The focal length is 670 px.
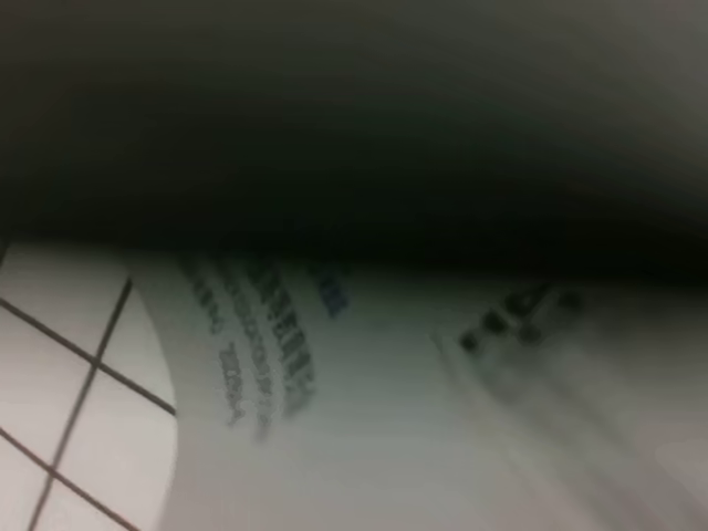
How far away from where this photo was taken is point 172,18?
20.8 cm

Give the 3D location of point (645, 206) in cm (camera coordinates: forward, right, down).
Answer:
(16.8, 7.5, -2.0)

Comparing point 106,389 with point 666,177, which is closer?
point 666,177

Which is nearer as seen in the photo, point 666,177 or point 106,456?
point 666,177

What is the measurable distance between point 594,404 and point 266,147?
0.377 feet

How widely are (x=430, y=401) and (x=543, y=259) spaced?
49mm

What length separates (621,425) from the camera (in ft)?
0.561

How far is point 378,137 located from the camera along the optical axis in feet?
0.616

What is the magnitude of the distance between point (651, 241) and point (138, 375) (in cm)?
15.5

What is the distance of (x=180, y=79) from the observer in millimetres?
207

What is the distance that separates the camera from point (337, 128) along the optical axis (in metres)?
0.191

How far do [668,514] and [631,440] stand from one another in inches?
0.78

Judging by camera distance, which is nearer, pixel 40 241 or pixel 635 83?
pixel 635 83

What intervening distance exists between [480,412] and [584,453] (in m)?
0.028

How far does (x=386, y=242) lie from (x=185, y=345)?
0.238 feet

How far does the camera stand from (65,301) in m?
0.227

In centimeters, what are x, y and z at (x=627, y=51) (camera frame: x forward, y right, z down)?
(16.5, 7.0, -5.7)

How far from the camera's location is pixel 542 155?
0.175 metres

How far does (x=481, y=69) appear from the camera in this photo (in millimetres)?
178

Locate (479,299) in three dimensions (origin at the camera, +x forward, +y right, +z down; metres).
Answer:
(0.181, 0.037, 0.004)

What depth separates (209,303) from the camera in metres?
0.207
